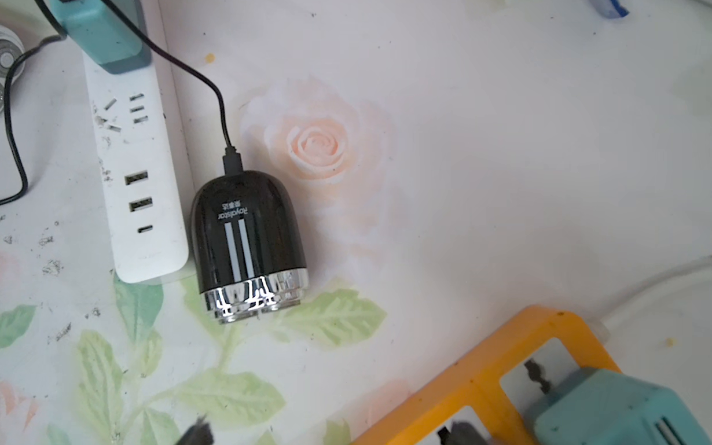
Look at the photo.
Operator: What's the range from the camera to pixel 573,51?
Robot: It's 0.238 m away.
Operator: What is the direct line distance between pixel 101,57 and pixel 338,403?
Robot: They're about 0.212 m apart.
Operator: What's the distance to pixel 338,403 from the camera position?
Robot: I'd say 0.212 m.
Operator: Could you estimate how far pixel 73,173 is from the camera?
Robot: Its depth is about 0.229 m.
Operator: What is the depth value of pixel 101,57?
Robot: Pixel 101,57 sits about 0.193 m away.
Operator: What distance separates pixel 399,302 from the camera?
Robot: The camera is 0.219 m from pixel 399,302.
